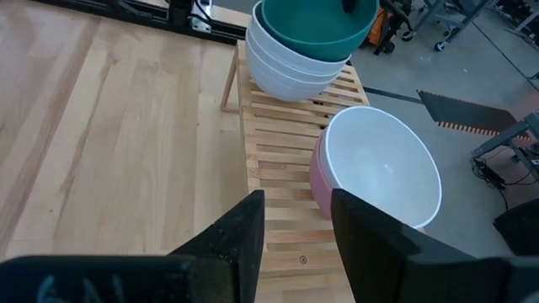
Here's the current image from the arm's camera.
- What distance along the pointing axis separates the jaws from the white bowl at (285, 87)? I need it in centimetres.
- 30.0 centimetres.
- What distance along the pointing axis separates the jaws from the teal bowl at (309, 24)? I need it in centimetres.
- 37.2 centimetres.
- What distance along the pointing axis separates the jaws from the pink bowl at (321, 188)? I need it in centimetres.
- 16.4 centimetres.
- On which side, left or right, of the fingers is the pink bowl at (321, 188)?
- Right.
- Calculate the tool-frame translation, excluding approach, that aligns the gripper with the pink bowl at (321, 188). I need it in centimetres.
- 4.3 centimetres to the right, 8.3 centimetres down.
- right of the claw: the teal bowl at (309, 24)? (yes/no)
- Yes.
